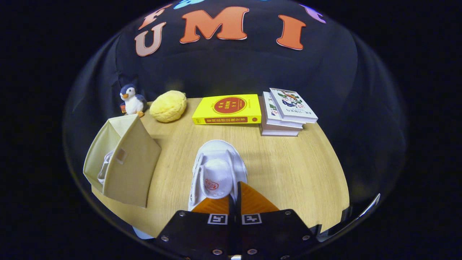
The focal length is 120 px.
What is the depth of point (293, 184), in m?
0.28
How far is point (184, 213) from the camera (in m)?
0.06
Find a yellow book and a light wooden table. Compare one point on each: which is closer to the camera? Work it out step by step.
Yellow book: at (228, 108), depth: about 43.5 cm
Light wooden table: at (288, 170), depth: about 31.4 cm
Depths: 31.4 < 43.5
Answer: light wooden table
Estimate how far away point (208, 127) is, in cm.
43.7
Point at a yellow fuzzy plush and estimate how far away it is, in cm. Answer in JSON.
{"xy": [169, 105], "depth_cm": 39.5}
